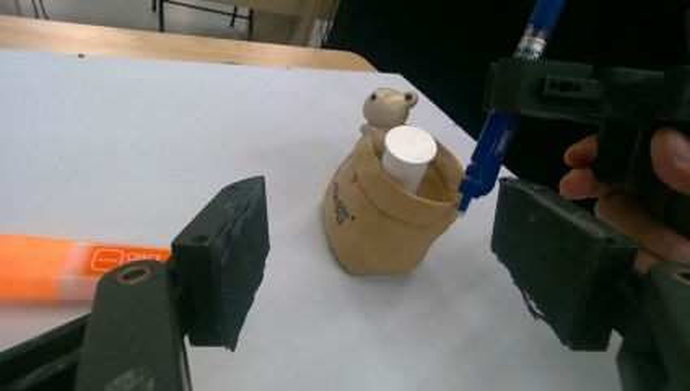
Does a 4 centimetres opening suffice to grasp the white cylinder across its width? Reply YES or NO. YES
The orange marker and the tan cloth pouch: which one is nearer to the camera? Use a full sentence. From the camera's viewpoint, the closer of the orange marker and the tan cloth pouch is the orange marker.
The white cylinder at pixel (407, 155) is how far from the orange marker at pixel (65, 266) (centimeters)? Use a full sentence. The vector from the orange marker to the white cylinder has a length of 16.3 centimetres.
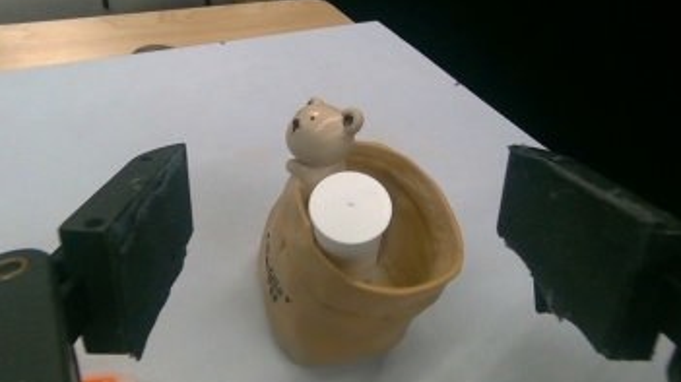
The white cylinder at pixel (350, 216) is how far from the cup at pixel (348, 309) (centimeters)? Use a full sentence. The vector from the cup to the white cylinder has a length of 3.8 centimetres.
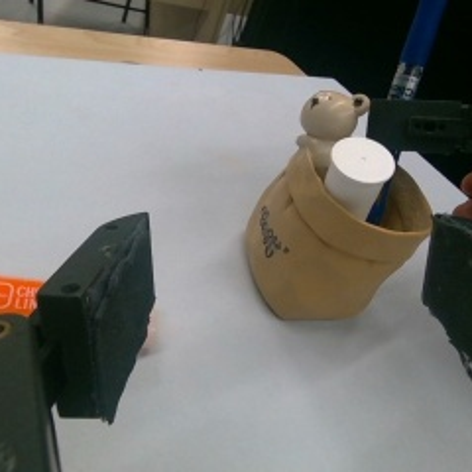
The holder at pixel (321, 256) is how far from the white cylinder at pixel (360, 170) (centimeters)? Use a full sentence. The vector from the white cylinder to the holder has a length of 4.4 centimetres.
